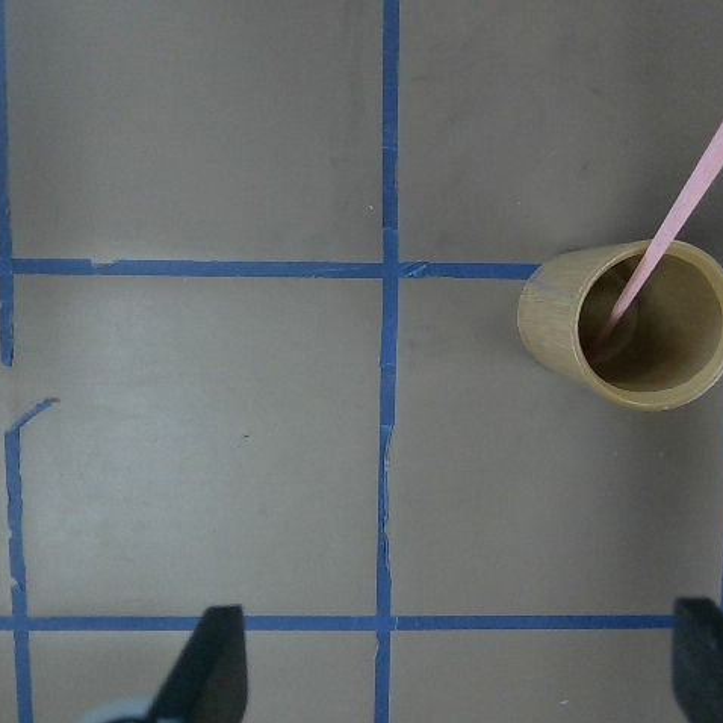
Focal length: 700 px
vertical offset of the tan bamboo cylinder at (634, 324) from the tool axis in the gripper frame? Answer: Up: 5.0 centimetres
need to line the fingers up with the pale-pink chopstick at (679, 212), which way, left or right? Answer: Right
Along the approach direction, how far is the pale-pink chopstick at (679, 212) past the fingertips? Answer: About 15.1 centimetres
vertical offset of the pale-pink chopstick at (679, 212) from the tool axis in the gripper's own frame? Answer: Up: 10.6 centimetres
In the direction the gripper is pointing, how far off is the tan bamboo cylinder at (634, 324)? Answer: About 29.5 centimetres
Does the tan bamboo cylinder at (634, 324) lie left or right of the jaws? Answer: Right
